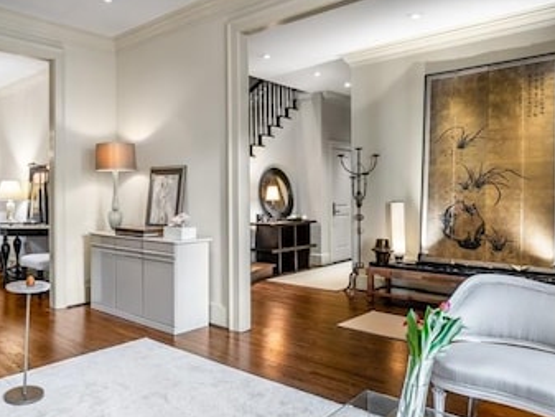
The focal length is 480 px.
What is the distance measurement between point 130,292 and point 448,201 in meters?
3.46

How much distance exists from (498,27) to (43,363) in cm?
535

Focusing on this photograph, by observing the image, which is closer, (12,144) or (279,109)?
(12,144)

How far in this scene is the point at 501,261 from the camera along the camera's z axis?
5.18 m

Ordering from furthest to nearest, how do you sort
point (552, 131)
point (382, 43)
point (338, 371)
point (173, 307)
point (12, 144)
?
point (12, 144) > point (382, 43) > point (552, 131) > point (173, 307) > point (338, 371)

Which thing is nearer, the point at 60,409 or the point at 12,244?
the point at 60,409

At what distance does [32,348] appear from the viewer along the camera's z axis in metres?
3.50

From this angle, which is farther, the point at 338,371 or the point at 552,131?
the point at 552,131

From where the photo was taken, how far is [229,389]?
2979 mm

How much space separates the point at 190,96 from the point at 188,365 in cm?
251

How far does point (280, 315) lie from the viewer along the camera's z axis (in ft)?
16.3

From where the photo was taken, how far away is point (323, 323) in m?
4.73

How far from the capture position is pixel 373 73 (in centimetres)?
627

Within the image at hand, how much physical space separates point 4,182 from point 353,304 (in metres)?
5.42

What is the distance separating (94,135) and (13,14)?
1448mm

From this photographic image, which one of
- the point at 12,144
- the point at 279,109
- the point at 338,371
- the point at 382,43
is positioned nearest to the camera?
the point at 338,371

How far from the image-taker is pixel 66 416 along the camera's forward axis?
2473 millimetres

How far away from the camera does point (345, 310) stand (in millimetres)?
5329

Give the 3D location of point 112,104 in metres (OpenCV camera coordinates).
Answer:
(-1.90, -1.19, 5.20)

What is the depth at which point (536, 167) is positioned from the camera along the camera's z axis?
16.4ft

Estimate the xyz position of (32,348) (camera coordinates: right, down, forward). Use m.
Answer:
(-1.92, 1.10, 3.50)

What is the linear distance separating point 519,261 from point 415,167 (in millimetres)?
1506

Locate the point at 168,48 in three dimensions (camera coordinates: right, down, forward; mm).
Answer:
(-1120, -1629, 4703)
